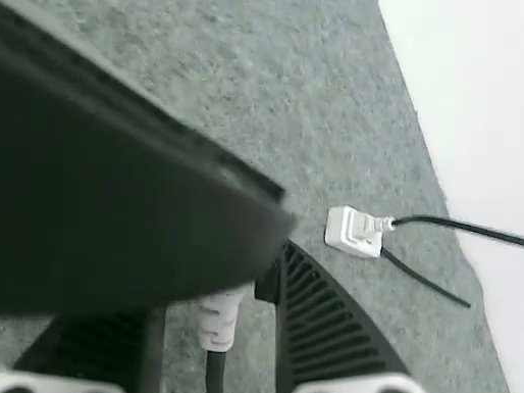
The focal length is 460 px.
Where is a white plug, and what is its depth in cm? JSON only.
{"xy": [355, 232], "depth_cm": 35.1}
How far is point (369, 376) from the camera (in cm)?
8.0
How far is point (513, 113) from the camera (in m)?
0.417
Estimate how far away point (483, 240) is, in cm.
47.1
